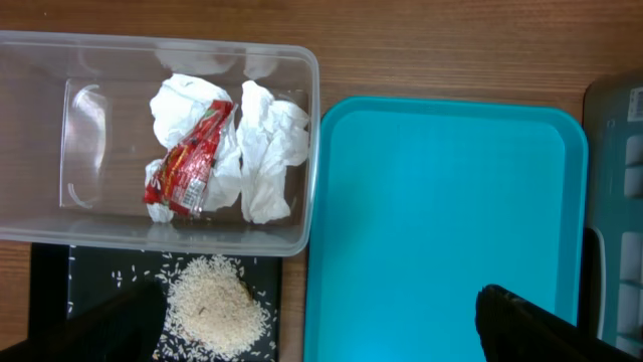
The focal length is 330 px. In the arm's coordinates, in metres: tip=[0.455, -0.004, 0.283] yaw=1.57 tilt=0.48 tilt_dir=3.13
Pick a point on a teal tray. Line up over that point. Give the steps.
Teal tray: at (449, 199)
Spot straight below the gripper: (319, 215)
Error right in the image: about 0.151 m
Error up in the image: about 0.021 m
Image right, in the arm's axes = (cos(yaw), sin(yaw)) = (cos(1.57), sin(1.57)) = (0.001, 1.000)
Image up, in the arm's axes = (-sin(yaw), cos(yaw)) = (-1.000, 0.001)
Move = error right * image right + error up * image up = 0.151 * (0.001, 1.000) + 0.021 * (-1.000, 0.001) = (-0.021, 0.151) m
Goal = tip + move = (0.455, -0.004) + (-0.021, 0.151) = (0.434, 0.147) m
Distance to move = sqrt((-0.021)^2 + 0.151^2) = 0.152 m
Lined up to begin with (within 0.02 m)? 0.152 >= 0.02, so no
